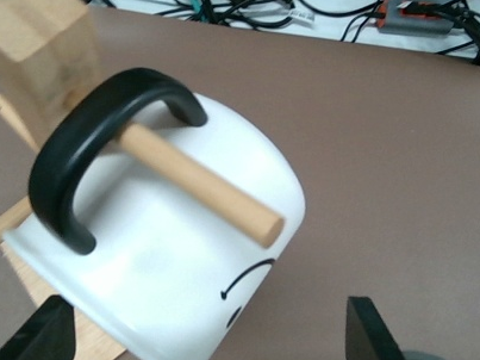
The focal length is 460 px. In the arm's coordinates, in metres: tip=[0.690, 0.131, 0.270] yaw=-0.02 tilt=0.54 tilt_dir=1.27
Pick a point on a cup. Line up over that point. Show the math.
Cup: pixel (175, 260)
Going straight down, the gripper lands at: (210, 321)
Offset right in the picture ≈ -0.013 m
Offset up in the picture ≈ 0.019 m
Picture right, in the arm's axes = (cos(yaw), sin(yaw)) = (cos(-0.02), sin(-0.02)) = (1.000, -0.020)
Picture up, in the arm's axes = (-sin(yaw), cos(yaw)) = (0.020, 1.000)
Move = offset right * picture right + offset up * picture up = -0.013 * (1.000, -0.020) + 0.019 * (0.020, 1.000) = (-0.013, 0.019) m
New position = tip + move = (0.690, 0.131) + (-0.013, 0.019) = (0.677, 0.150) m
Distance to move = sqrt((-0.013)^2 + 0.019^2) = 0.023 m
Lined up before moving (within 0.02 m)? 0.023 >= 0.02, so no
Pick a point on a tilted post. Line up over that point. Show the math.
Tilted post: pixel (33, 35)
Going straight down, the gripper lands at: (210, 321)
Offset right in the picture ≈ -0.054 m
Offset up in the picture ≈ 0.065 m
Picture right, in the arm's axes = (cos(yaw), sin(yaw)) = (cos(-0.02), sin(-0.02)) = (1.000, -0.020)
Picture up, in the arm's axes = (-sin(yaw), cos(yaw)) = (0.020, 1.000)
Move = offset right * picture right + offset up * picture up = -0.054 * (1.000, -0.020) + 0.065 * (0.020, 1.000) = (-0.053, 0.066) m
New position = tip + move = (0.690, 0.131) + (-0.053, 0.066) = (0.637, 0.197) m
Distance to move = sqrt((-0.053)^2 + 0.066^2) = 0.085 m
Lined up before moving (within 0.02 m)? 0.085 >= 0.02, so no
